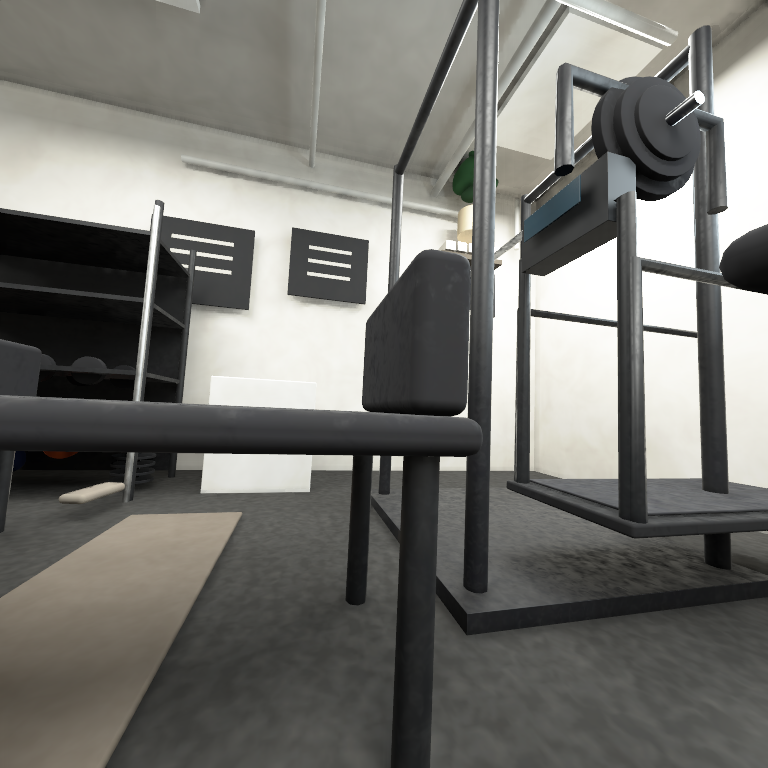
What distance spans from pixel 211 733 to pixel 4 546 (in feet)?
4.70

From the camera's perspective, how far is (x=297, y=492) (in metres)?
2.45

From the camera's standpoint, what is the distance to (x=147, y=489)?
234.1 centimetres

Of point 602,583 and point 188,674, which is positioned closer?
point 188,674

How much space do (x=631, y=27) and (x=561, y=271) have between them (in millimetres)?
1992

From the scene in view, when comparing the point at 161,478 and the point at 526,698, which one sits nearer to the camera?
the point at 526,698

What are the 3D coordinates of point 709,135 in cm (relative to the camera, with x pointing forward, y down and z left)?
(129.8, -97.0, -127.1)

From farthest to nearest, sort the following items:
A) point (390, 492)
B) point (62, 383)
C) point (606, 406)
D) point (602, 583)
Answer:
point (606, 406)
point (62, 383)
point (390, 492)
point (602, 583)

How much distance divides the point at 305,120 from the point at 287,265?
1.36 metres

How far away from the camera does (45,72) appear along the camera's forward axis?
284.9 centimetres

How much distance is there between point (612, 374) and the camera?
304.5 cm

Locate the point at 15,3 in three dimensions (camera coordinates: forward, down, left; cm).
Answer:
(235.6, -269.5, 261.0)

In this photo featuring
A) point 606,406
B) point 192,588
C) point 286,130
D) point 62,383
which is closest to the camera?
point 192,588

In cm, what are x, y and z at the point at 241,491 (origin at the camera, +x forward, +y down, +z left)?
(235.5, 76.1, 100.9)

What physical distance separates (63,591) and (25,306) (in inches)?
93.81

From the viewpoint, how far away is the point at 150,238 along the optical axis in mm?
2158

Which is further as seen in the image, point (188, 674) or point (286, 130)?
point (286, 130)

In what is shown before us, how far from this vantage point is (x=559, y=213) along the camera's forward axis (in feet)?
4.08

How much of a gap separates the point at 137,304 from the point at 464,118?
10.524ft

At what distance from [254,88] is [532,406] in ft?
13.91

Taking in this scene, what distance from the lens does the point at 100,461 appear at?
2.67m

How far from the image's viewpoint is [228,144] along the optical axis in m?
3.37

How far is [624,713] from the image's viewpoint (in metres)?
0.72
